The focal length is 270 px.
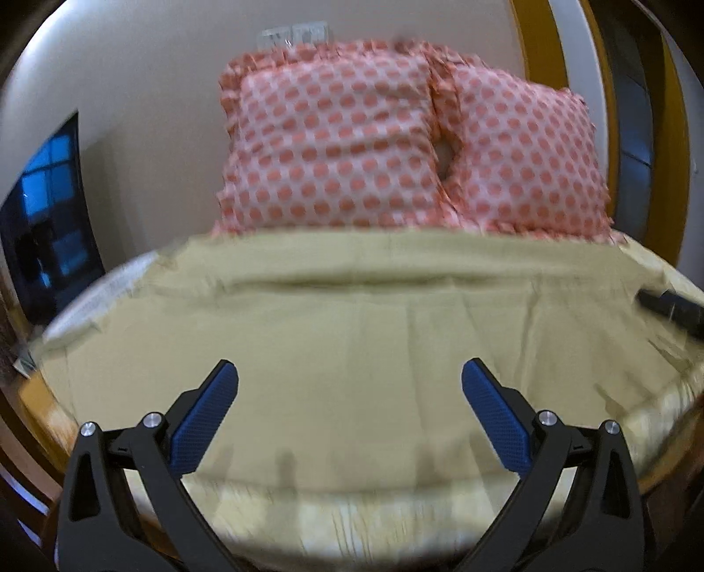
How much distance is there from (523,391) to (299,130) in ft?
1.723

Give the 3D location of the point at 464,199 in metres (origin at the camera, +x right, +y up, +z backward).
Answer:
(0.230, 0.177, -0.492)

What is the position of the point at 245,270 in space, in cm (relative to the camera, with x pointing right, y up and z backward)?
(-13.3, 2.1, -32.3)

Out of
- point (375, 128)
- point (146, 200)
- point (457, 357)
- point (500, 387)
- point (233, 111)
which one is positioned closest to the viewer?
point (500, 387)

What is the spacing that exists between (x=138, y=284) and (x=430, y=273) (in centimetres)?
42.8

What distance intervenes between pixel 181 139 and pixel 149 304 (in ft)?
1.726

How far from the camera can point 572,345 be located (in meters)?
0.177

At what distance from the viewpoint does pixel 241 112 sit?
462mm

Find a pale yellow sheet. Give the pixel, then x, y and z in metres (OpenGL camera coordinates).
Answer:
(352, 510), at (0.001, -0.111, -0.100)

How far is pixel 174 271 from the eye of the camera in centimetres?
36.9

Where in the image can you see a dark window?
(48, 229)

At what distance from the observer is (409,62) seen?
411mm

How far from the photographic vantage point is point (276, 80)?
0.430m

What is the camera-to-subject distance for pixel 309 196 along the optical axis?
47.1 centimetres

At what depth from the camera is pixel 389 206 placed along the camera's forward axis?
0.466 metres

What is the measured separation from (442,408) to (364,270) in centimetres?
17.4

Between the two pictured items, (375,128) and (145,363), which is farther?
(375,128)

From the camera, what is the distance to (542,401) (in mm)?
138

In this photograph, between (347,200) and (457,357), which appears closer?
(457,357)
